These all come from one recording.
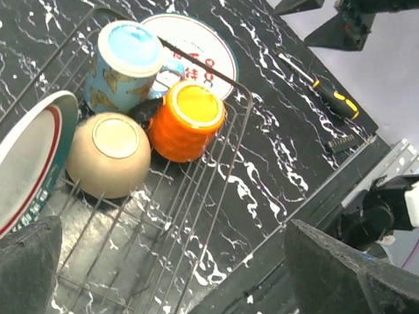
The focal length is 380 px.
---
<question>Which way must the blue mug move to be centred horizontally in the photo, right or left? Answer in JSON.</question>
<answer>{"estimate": "right"}</answer>
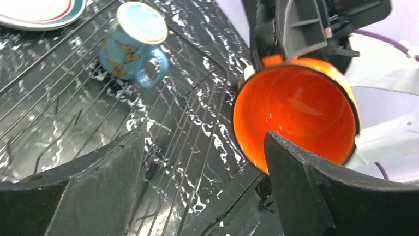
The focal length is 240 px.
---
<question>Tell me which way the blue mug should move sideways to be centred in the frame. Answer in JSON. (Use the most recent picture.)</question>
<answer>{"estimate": "right"}</answer>
